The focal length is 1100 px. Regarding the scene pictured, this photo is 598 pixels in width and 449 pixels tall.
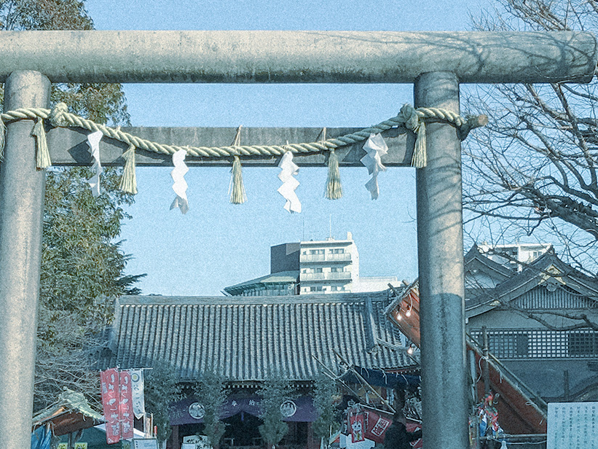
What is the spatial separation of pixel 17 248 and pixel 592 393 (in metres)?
23.4

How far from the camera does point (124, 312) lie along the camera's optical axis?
41102 millimetres

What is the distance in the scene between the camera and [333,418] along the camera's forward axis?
3585cm

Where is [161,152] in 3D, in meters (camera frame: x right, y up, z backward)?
(-1.43, 0.74, -11.35)

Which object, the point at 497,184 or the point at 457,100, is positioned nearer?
the point at 457,100

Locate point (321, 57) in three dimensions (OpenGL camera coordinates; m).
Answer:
(0.22, 1.70, -11.34)

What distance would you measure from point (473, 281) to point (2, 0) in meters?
16.4

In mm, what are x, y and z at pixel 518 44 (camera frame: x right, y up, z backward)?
(2209, 1818, -11407)

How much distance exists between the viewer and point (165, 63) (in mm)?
11255

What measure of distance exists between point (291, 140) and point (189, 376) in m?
26.3

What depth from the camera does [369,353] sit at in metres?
39.3

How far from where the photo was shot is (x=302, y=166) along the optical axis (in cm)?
1161

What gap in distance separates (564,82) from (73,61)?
5.34m

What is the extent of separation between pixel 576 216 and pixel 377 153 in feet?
14.9

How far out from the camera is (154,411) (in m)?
35.3

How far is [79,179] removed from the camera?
1955 centimetres

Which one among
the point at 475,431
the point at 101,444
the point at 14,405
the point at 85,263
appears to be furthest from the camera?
the point at 101,444

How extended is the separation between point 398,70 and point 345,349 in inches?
1146

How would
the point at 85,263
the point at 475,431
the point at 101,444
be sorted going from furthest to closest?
1. the point at 101,444
2. the point at 85,263
3. the point at 475,431

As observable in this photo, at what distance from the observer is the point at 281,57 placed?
37.1 ft

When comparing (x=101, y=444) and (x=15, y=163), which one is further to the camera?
(x=101, y=444)

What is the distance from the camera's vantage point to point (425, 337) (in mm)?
11041

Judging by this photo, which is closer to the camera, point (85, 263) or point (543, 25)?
point (543, 25)
